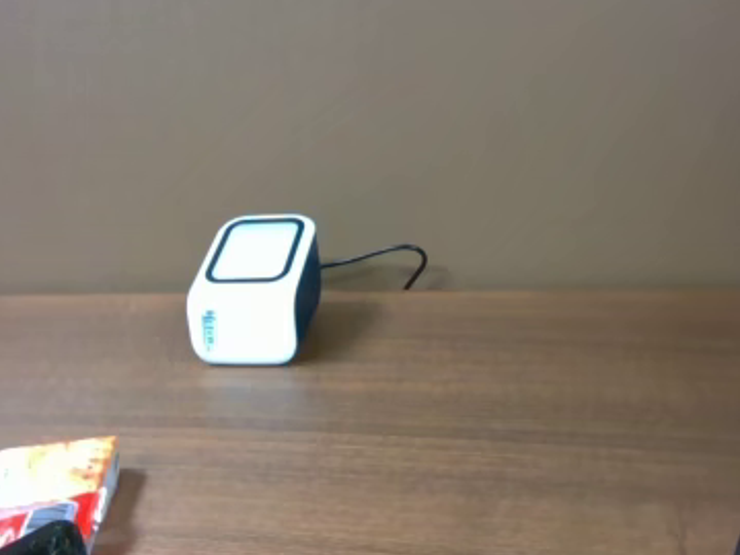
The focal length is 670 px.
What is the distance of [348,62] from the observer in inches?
23.28

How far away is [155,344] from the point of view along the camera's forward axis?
0.592m

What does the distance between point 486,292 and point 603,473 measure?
0.269 m

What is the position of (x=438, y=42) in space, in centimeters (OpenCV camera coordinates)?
(5.9, -19.8, 56.8)

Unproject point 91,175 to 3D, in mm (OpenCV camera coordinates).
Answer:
(-277, -101, 687)

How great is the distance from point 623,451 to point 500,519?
95mm

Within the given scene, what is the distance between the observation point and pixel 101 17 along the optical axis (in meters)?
0.622

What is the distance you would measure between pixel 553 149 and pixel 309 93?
0.730 feet

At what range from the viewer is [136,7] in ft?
2.007

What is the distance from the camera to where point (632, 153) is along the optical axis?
0.568m

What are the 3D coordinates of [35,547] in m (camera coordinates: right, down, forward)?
(-0.041, 0.034, 0.083)

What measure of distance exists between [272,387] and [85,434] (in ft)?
0.433

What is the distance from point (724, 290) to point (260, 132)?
446mm

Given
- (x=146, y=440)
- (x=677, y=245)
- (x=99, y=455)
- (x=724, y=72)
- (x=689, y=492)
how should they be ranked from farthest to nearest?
(x=677, y=245) → (x=724, y=72) → (x=146, y=440) → (x=99, y=455) → (x=689, y=492)

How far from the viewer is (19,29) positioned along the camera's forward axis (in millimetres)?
643

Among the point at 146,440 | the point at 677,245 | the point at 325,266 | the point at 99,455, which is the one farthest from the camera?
the point at 325,266

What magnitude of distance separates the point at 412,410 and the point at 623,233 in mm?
279

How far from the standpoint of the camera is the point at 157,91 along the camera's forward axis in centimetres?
63.8

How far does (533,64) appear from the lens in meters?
0.558

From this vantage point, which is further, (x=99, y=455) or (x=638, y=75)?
(x=638, y=75)

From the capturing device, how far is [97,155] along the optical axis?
0.677 metres

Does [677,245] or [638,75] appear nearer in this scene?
[638,75]
